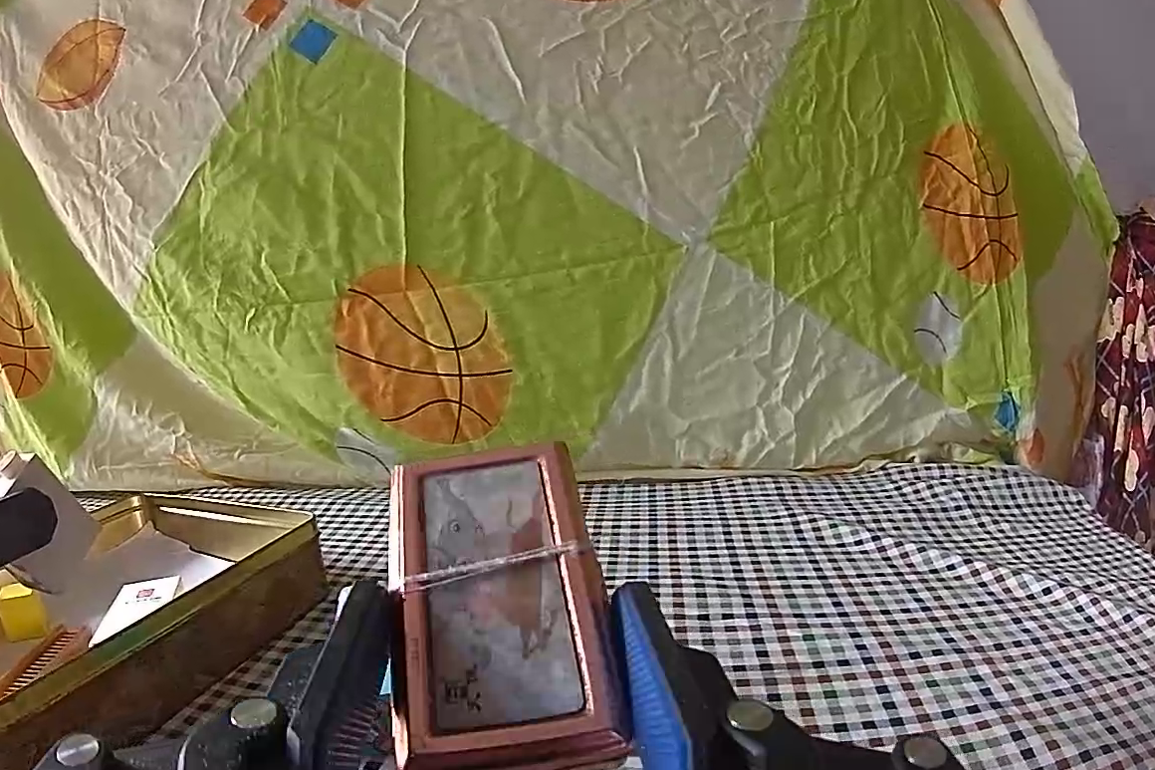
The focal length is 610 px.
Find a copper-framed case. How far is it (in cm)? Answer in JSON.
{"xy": [442, 747], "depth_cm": 9.5}
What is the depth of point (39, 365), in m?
0.56
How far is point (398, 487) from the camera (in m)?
0.14
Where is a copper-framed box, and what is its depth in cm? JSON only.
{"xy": [586, 738], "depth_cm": 9.4}
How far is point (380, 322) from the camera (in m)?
0.51
